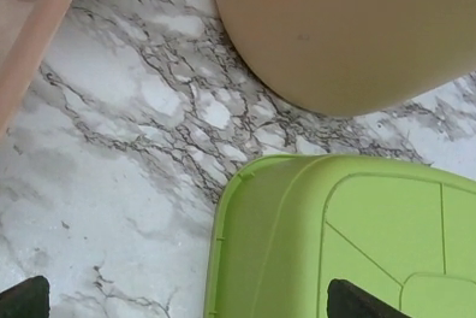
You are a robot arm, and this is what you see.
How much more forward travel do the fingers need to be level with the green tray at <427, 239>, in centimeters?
11.5 centimeters
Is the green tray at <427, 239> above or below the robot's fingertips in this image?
Above
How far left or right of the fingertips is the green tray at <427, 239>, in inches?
Right by 6.0 inches
